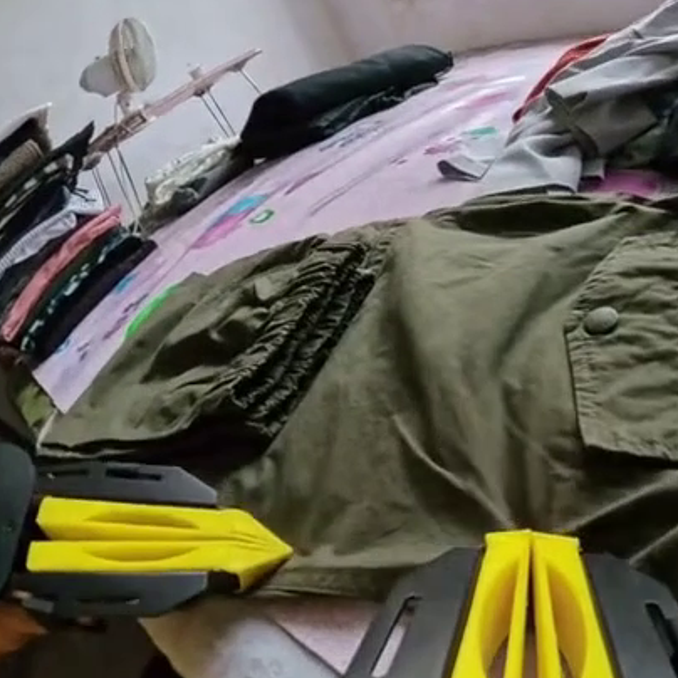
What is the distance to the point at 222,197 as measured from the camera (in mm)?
1618

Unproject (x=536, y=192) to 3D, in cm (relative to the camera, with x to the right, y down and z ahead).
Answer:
(18.5, -16.1, 46.6)

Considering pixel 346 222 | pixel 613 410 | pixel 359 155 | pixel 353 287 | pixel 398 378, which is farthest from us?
pixel 359 155

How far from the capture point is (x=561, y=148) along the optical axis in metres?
0.535

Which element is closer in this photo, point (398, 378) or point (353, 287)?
point (398, 378)

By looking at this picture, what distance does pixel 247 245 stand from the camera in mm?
885

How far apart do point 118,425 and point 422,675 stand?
46.3 centimetres

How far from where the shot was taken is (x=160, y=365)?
571 mm

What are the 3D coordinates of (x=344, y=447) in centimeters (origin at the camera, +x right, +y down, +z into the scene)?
(0.3, 6.2, 28.0)

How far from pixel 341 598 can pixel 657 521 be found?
16.5 cm

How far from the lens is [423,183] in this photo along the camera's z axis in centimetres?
72.9

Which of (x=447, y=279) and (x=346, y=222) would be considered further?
(x=346, y=222)

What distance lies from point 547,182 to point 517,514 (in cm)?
39.0

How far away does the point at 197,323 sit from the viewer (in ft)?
1.823

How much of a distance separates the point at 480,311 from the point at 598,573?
22.8cm

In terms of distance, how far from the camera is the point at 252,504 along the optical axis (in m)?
0.298

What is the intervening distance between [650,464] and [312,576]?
0.185 metres

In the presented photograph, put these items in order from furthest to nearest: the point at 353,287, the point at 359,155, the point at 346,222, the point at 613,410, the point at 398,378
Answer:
the point at 359,155 > the point at 346,222 > the point at 353,287 > the point at 398,378 > the point at 613,410

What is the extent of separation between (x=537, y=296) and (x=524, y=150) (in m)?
0.296

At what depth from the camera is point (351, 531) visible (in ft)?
0.795

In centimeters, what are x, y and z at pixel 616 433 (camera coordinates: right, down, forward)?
(12.4, 3.7, 18.7)

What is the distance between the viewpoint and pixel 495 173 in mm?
506

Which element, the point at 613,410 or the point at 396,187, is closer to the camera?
the point at 613,410
